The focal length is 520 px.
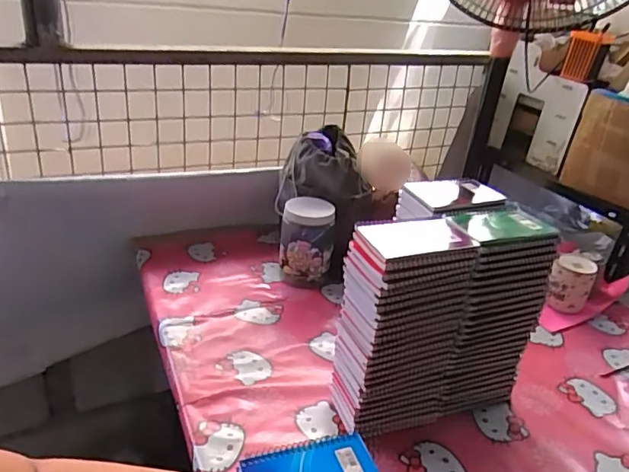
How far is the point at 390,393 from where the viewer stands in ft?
2.272

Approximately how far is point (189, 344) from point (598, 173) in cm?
90.4

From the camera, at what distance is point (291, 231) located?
38.74 inches

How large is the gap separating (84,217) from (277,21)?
1.622m

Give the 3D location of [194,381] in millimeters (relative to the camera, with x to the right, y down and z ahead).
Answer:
(-178, 217, 776)

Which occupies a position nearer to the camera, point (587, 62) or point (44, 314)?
point (44, 314)

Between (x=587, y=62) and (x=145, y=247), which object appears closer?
(x=145, y=247)

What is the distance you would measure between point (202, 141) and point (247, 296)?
350 millimetres

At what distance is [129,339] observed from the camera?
45.09 inches

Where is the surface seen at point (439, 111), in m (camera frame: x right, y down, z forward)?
(0.329, -0.327, 1.374)

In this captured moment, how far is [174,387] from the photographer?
2.523 ft

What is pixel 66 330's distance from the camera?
42.28 inches

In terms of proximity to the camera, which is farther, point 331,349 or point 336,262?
point 336,262

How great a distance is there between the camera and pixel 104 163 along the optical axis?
1.022m

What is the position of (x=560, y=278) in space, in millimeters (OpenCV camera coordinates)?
(477, 82, 1013)

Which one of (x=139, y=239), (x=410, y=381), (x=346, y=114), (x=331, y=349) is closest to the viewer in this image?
(x=410, y=381)

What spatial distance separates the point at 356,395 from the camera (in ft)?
2.244

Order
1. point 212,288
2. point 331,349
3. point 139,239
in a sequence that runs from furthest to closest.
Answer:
point 139,239
point 212,288
point 331,349

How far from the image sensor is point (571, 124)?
1.200 m

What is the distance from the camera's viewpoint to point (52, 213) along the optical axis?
1.009 metres

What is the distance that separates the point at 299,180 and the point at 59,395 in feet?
2.189

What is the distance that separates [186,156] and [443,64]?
689mm

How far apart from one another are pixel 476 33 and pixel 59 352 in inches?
96.34
